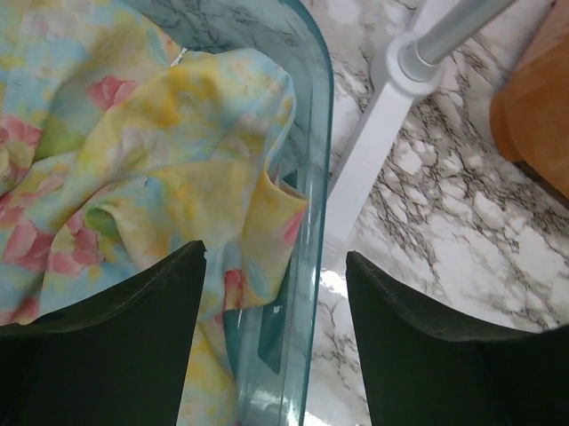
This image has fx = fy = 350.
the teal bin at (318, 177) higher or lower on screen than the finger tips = higher
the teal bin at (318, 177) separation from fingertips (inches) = 3.0
